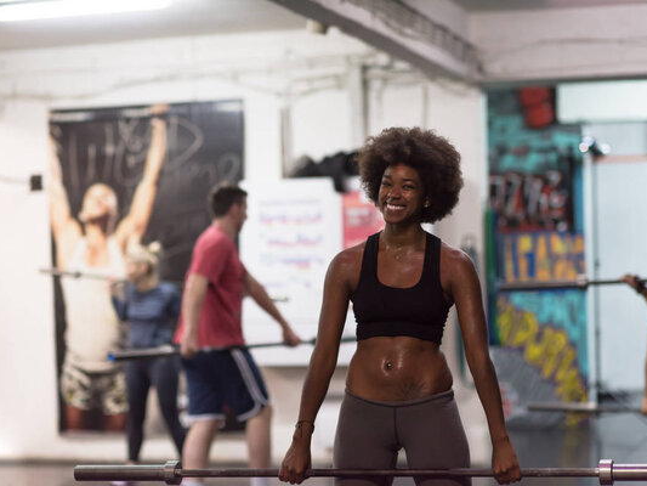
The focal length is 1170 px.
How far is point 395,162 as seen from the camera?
135 inches

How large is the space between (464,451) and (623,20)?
4986 mm

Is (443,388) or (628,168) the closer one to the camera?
(443,388)

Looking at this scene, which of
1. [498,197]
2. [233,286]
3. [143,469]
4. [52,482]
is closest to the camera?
[143,469]

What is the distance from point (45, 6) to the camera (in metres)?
6.62

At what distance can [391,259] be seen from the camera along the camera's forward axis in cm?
339

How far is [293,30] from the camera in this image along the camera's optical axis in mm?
7957

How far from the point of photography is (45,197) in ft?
27.2

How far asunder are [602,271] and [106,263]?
4.84 metres

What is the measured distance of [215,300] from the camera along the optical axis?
5866 mm

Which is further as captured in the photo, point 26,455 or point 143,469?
point 26,455

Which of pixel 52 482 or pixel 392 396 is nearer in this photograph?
pixel 392 396

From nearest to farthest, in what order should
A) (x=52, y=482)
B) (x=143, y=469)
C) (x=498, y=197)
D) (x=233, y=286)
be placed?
(x=143, y=469)
(x=233, y=286)
(x=52, y=482)
(x=498, y=197)

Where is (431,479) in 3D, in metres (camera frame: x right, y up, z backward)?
(0.31, -0.67, -3.31)

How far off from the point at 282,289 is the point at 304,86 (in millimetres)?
1396

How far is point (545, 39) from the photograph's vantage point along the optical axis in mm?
7734

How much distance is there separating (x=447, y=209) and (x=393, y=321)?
443mm

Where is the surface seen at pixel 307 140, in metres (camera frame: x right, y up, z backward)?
(-0.11, 0.70, -7.93)

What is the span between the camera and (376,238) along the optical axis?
3448 millimetres

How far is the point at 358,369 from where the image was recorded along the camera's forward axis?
3373 millimetres

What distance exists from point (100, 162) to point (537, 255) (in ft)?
11.7

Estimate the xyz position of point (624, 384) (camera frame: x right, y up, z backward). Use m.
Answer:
(2.87, -1.35, -11.14)

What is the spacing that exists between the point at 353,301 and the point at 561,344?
252 inches
